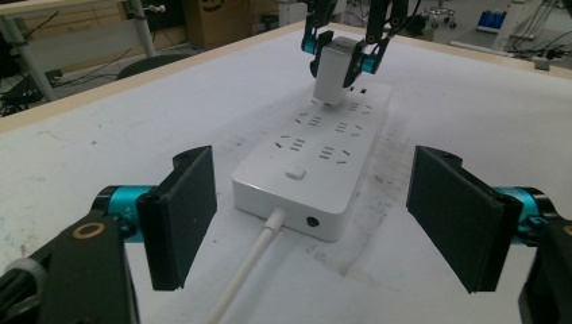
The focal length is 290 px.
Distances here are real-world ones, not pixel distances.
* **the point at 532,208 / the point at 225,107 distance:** 325 millimetres
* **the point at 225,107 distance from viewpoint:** 358 millimetres
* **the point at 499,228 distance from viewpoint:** 68 millimetres
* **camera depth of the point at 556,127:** 325 millimetres
